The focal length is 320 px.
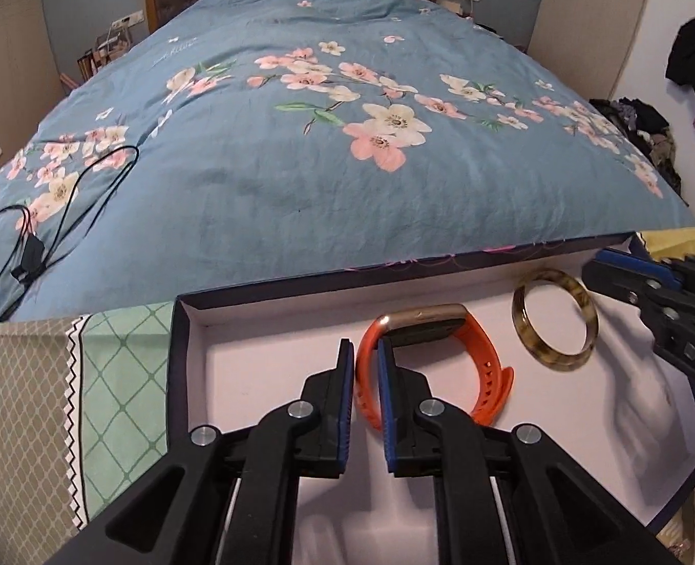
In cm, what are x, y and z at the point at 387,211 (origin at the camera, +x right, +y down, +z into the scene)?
(4.0, -7.1, 31.2)

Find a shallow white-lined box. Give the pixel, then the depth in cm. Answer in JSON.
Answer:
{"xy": [237, 347], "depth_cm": 14.8}

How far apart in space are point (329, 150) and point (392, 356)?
10.55 inches

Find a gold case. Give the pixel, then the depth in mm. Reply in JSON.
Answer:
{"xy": [425, 315], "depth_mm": 131}

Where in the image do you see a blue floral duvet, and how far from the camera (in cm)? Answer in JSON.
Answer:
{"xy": [360, 167], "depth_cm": 31.2}

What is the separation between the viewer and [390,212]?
312mm

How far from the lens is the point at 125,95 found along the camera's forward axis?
543mm

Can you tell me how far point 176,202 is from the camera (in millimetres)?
276

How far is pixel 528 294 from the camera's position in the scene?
0.166 m

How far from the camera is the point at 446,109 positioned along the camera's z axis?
0.445 m

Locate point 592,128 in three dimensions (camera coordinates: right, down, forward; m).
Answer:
(0.576, -0.359, 0.509)

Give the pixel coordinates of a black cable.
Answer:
(29, 258)

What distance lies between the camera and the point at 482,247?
32.7 centimetres

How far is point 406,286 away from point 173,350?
11.1 centimetres

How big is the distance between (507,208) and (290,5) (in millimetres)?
1272

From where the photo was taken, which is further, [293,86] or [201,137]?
[293,86]

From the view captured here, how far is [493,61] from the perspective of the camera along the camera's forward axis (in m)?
0.681

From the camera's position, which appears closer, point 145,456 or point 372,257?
point 145,456

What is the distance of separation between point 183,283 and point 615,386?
34.6cm

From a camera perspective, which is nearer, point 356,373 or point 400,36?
point 356,373

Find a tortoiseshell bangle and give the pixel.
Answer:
[555,326]

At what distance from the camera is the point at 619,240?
166 mm

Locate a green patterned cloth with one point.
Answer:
(78,398)
